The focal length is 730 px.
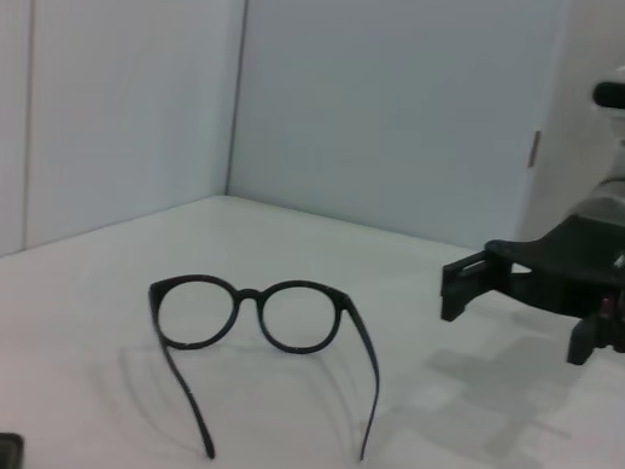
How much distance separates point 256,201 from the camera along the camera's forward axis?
99.9cm

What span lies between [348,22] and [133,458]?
65.2cm

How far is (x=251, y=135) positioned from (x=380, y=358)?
0.498m

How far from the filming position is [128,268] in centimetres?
67.0

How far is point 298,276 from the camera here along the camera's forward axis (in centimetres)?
72.1

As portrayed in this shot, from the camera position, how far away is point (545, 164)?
0.881m

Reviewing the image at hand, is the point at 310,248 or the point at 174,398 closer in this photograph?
the point at 174,398

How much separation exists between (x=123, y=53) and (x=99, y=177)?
124 millimetres

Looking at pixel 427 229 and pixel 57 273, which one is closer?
pixel 57 273

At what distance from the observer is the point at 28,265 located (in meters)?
0.640

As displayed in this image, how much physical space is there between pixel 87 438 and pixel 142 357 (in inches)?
4.19

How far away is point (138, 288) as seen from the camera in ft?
2.056

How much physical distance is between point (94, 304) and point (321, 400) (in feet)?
0.696

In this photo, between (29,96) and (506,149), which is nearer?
(29,96)

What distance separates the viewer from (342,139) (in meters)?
0.938

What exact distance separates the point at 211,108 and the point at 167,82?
116 mm

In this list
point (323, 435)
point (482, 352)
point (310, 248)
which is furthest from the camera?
point (310, 248)

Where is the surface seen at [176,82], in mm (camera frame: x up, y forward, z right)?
(172, 836, -154)

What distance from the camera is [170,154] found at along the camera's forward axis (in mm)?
858

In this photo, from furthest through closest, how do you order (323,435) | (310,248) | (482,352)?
(310,248) → (482,352) → (323,435)

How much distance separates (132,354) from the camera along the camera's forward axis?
19.92 inches

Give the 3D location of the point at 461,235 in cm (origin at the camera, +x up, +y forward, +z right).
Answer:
(-0.1, 90.9, 18.3)

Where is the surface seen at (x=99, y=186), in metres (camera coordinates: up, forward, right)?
(0.048, 0.744, -0.216)
